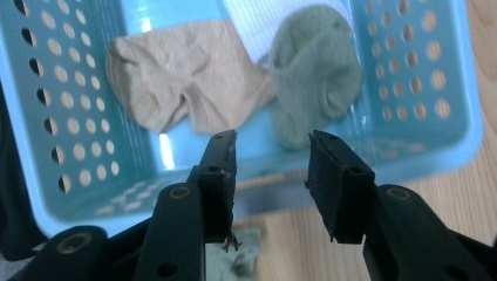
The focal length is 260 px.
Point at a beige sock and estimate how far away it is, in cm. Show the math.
Position in the image: (182, 70)
Edge pixels: (116, 95), (256, 66)
Size in pixels = √((256 − 116)² + (95 − 66)²) = 143 px
Actual size ≈ 10.3 cm
Distance = focal length × actual size ÷ size in pixels = 260 × 10.3 ÷ 143 = 18.7 cm
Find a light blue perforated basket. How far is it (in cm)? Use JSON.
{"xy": [101, 165], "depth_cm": 16.1}
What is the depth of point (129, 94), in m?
0.183
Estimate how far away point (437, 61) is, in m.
0.129
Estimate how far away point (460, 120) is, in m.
0.123
